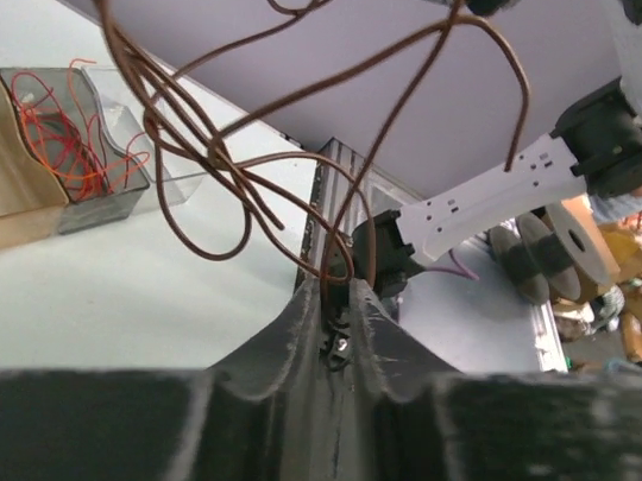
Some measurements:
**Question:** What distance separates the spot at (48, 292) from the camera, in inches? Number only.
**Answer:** 17.0

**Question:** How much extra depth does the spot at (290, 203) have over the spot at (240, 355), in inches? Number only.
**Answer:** 23.5

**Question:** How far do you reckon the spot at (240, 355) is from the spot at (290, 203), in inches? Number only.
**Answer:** 23.7

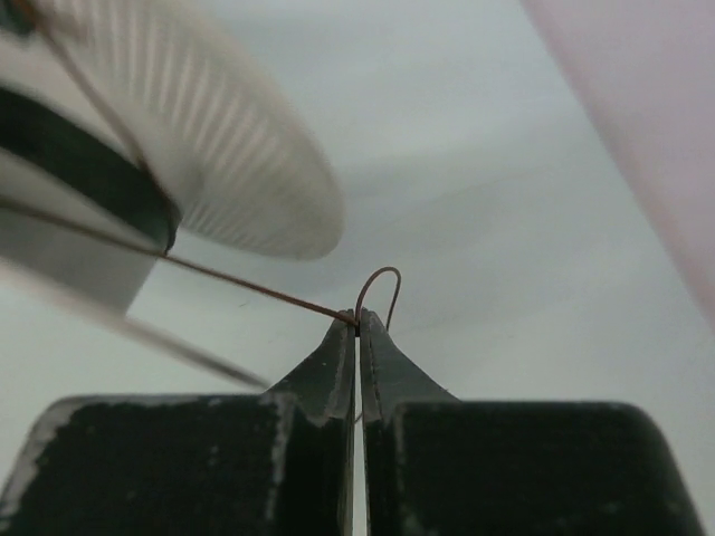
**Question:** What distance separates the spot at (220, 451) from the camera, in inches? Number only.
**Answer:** 1.3

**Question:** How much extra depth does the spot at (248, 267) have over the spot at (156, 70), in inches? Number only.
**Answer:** 10.8

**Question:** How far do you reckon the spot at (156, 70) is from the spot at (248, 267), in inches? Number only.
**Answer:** 11.1

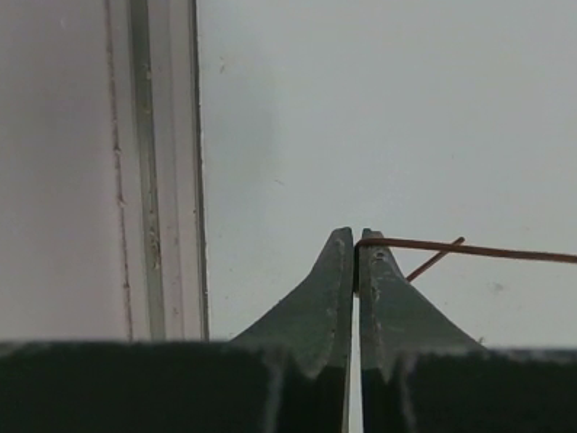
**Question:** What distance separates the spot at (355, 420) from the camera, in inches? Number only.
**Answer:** 3.1

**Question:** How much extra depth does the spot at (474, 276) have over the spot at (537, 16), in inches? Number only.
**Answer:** 1.4

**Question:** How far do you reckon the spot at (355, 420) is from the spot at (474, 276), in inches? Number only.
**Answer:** 6.0

